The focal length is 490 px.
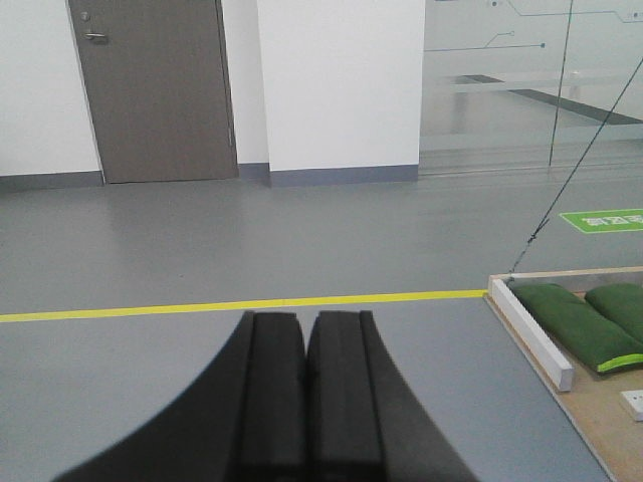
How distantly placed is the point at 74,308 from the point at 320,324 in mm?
2018

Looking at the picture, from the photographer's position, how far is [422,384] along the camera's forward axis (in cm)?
141.6

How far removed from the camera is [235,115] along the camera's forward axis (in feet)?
10.675

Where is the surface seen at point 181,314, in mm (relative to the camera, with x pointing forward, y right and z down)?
(1822, -466, 350)

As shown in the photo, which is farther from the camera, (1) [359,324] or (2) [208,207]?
(2) [208,207]

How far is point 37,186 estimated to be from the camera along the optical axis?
3.380 meters

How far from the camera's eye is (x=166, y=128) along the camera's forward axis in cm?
327.1

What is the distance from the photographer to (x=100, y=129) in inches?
128.21

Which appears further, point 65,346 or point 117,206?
point 117,206

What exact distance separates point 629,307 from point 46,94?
3274 mm

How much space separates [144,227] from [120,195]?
67.5 cm

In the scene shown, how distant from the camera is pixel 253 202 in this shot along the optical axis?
2.937 m

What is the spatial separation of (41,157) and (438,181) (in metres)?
2.591

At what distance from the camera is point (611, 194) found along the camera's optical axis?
2765mm

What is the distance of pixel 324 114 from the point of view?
3.030m

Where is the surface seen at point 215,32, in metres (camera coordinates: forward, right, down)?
(3.061, -0.572, -1.144)

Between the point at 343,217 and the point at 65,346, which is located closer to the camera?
the point at 65,346
